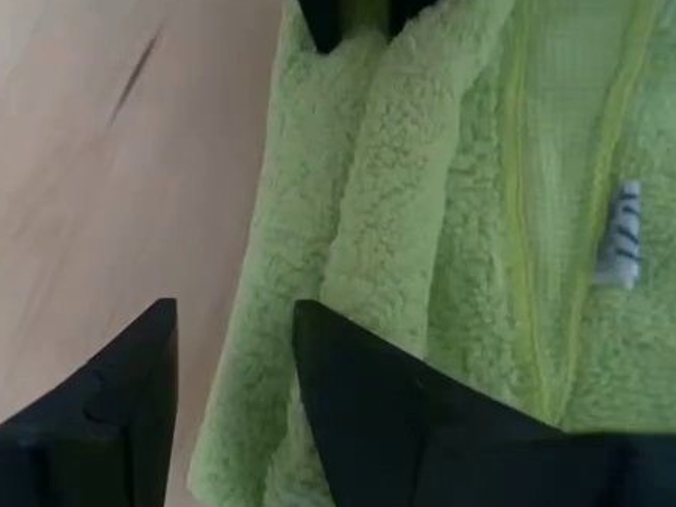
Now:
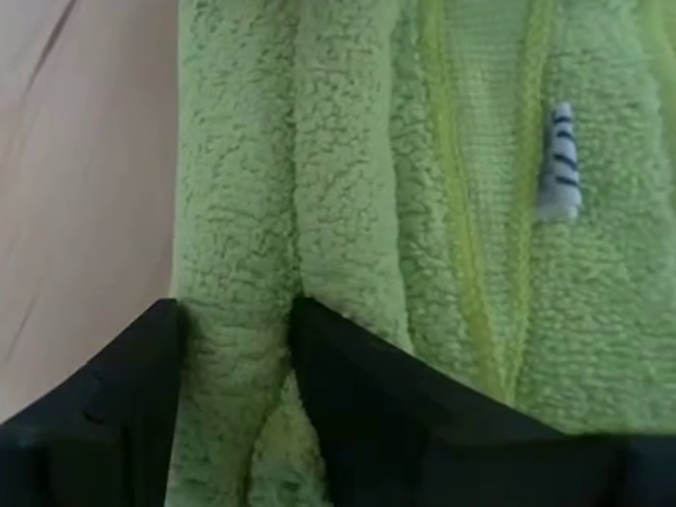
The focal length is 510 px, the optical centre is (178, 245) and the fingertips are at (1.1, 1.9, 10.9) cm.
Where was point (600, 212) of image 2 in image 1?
[657, 284]
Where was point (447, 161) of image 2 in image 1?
[511, 218]
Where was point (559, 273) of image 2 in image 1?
[611, 335]
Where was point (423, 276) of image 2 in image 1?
[482, 323]
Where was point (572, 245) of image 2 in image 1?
[626, 311]
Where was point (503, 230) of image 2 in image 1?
[559, 290]
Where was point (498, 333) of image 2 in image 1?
[547, 383]
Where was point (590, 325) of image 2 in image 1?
[635, 386]
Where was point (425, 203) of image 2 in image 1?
[490, 254]
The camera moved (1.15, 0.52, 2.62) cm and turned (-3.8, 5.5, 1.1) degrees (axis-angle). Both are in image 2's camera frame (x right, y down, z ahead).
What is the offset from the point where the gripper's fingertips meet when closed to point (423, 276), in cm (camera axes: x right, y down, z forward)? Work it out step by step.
In image 1: (482, 323)
Lens distortion: small
Without the rotation = (482, 323) rotated by (3.8, -5.5, -1.1) degrees = (418, 281)
Shift in x = 418 - 423 = -5 px, too small to triangulate
Estimated depth ≈ 10.7 cm
Right of the camera = (x - centre x) × depth / focal length = (423 - 178) × 10.7 / 510 = 5.1 cm
Down from the camera = (y - centre y) × depth / focal length = (276 - 245) × 10.7 / 510 = 0.7 cm
From the fingertips = (right, down, depth) - fingertips = (5.1, 0.7, 10.7) - (1.1, 1.9, 10.9) = (4.0, -1.2, -0.2) cm
Would closing now pinch that exact spot? maybe
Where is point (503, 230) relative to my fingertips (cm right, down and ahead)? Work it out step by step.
In image 1: (559, 290)
Lens distortion: small, but the point shifts too little to triangulate reliably
Estimated depth ≈ 10.9 cm
Right of the camera = (x - centre x) × depth / focal length = (503 - 178) × 10.9 / 510 = 6.9 cm
Down from the camera = (y - centre y) × depth / focal length = (230 - 245) × 10.9 / 510 = -0.3 cm
From the fingertips = (right, down, depth) - fingertips = (6.9, -0.3, 10.9) - (1.1, 1.9, 10.9) = (5.8, -2.2, 0.0) cm
Would closing now pinch that exact spot? no
